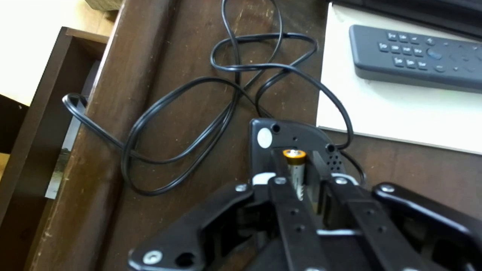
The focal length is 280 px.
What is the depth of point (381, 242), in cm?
8.1
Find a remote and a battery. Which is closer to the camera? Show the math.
Remote: pixel (409, 58), depth ≈ 20.7 cm
Battery: pixel (295, 155), depth ≈ 16.3 cm
Compare the depths: 16.3 < 20.7
Answer: battery
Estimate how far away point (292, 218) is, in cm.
9.3
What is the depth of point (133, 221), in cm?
20.7
